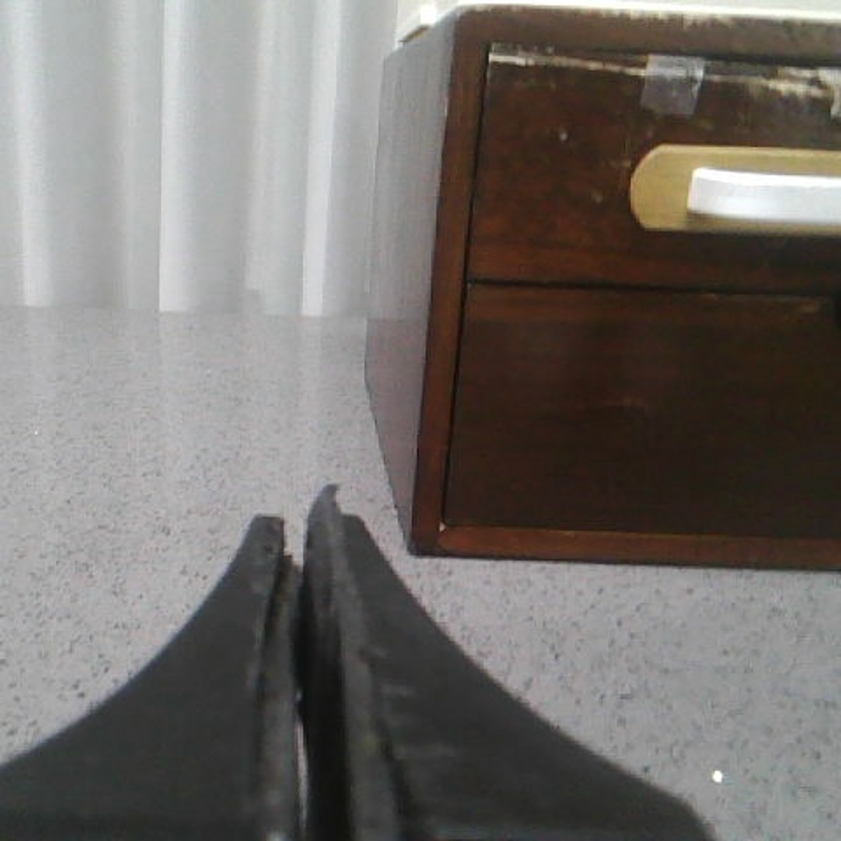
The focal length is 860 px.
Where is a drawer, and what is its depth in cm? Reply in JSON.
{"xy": [636, 410], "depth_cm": 33.6}
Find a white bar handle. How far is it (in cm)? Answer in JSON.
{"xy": [808, 202], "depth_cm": 28.0}
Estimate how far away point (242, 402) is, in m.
0.537
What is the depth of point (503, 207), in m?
0.314
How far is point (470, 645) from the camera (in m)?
0.297
